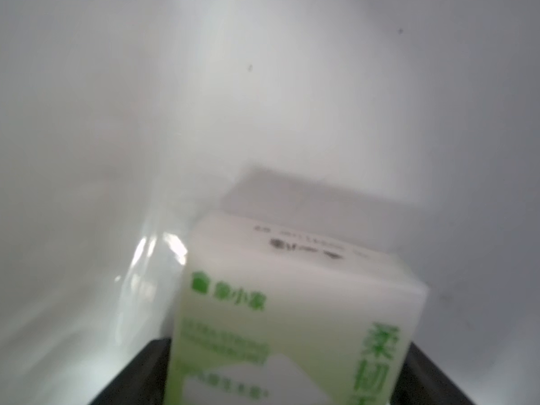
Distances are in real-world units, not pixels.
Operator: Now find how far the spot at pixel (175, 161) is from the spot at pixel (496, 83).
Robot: 3.7 inches
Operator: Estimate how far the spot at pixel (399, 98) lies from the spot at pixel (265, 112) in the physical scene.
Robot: 1.5 inches
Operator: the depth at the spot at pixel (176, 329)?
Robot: 3.5 inches
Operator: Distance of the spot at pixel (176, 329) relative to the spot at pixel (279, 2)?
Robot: 3.5 inches
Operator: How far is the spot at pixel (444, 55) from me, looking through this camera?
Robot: 3.3 inches
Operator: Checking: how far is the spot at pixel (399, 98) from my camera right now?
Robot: 3.4 inches
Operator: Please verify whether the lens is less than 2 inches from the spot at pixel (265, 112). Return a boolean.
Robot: false
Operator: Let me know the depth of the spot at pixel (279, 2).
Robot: 3.1 inches
